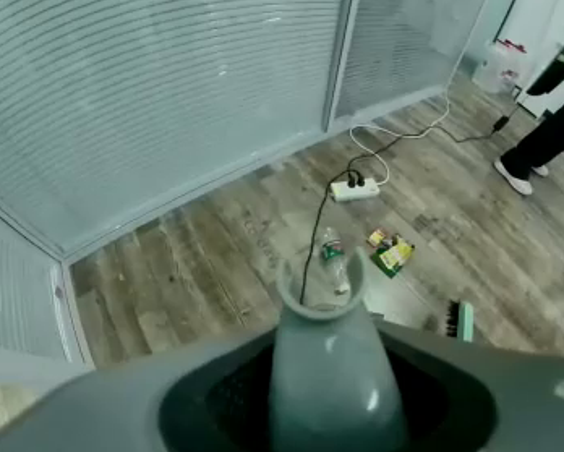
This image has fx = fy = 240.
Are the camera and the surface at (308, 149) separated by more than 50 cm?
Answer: Yes.
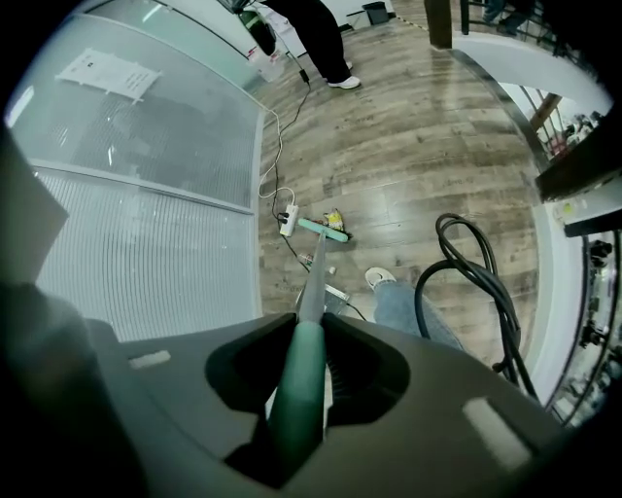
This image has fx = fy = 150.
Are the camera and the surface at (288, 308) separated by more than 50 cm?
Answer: Yes.
